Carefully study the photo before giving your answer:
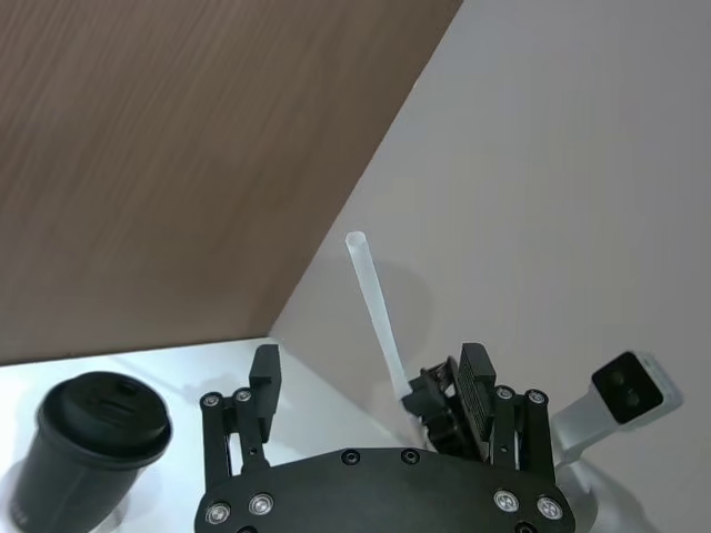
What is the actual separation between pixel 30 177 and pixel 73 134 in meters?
0.05

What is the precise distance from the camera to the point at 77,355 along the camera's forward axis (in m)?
0.51

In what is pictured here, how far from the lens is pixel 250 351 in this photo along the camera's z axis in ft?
2.59

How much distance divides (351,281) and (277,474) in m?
0.73

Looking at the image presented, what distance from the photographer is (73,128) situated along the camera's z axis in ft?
1.18

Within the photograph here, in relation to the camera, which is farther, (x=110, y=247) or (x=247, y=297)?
(x=247, y=297)

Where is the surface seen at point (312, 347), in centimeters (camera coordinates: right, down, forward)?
(-8.3, 15.5, 87.0)

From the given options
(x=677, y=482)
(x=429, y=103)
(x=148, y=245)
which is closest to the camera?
(x=148, y=245)

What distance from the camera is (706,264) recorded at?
2.002 ft

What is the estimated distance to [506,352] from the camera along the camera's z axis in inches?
28.86

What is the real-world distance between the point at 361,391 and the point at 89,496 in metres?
0.58

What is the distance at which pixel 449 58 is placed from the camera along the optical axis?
0.77 m

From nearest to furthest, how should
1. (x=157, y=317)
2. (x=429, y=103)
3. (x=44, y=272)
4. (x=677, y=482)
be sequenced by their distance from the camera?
(x=44, y=272), (x=157, y=317), (x=677, y=482), (x=429, y=103)

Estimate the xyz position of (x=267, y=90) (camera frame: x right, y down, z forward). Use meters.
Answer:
(-0.103, -0.211, 0.515)

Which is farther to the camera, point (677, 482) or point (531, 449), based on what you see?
point (677, 482)

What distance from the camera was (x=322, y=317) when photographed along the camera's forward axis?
2.833ft

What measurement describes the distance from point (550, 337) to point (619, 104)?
0.37 m

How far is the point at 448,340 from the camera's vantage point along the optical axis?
772 millimetres

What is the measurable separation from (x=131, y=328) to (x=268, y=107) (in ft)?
1.08

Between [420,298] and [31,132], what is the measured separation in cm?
60.8

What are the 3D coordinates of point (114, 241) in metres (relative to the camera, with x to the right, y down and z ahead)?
(-0.253, -0.029, 0.459)

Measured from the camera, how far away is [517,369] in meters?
0.72

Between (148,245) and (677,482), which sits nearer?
(148,245)
